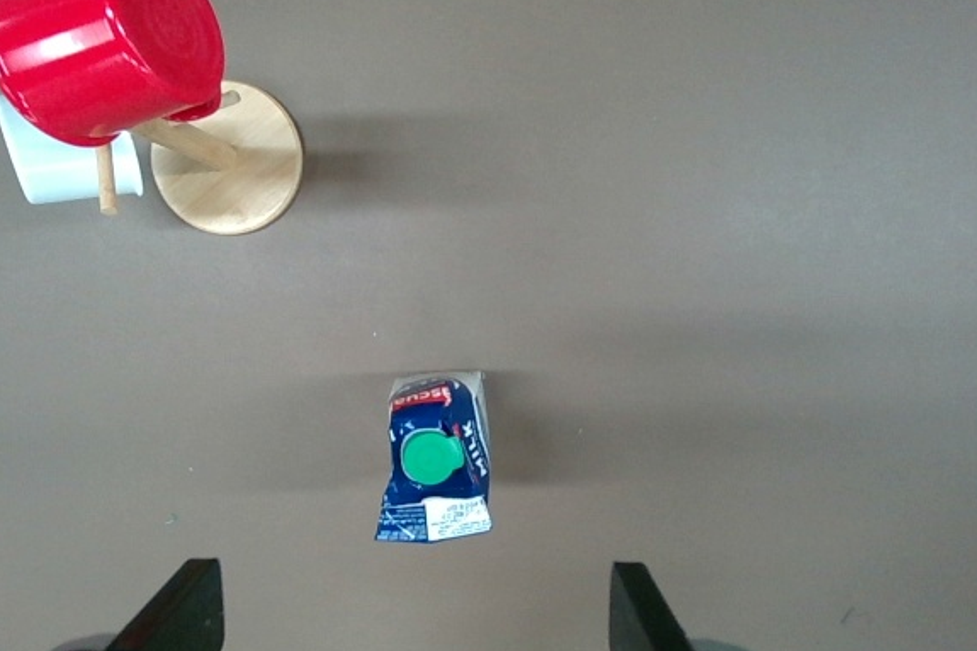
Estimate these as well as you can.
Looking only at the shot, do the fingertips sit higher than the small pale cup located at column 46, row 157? no
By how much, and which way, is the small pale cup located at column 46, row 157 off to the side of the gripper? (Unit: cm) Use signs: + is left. +23.5
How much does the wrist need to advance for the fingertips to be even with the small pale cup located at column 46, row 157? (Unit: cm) 23.9
